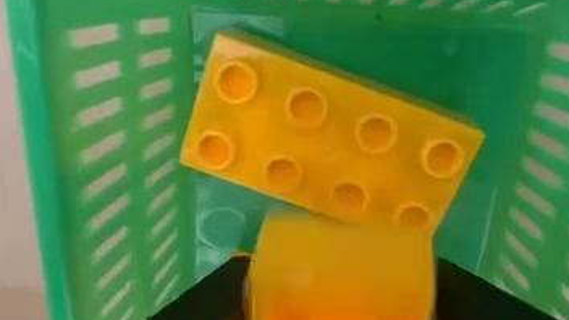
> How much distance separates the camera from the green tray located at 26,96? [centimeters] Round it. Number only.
9
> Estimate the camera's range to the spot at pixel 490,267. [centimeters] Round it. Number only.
16
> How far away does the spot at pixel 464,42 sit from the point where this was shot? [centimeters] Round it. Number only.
14
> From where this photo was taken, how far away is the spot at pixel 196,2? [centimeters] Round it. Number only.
13
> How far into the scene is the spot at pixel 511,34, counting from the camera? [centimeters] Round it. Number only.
14
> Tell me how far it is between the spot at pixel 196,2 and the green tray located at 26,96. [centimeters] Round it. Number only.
6
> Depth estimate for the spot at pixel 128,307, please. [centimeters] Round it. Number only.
12
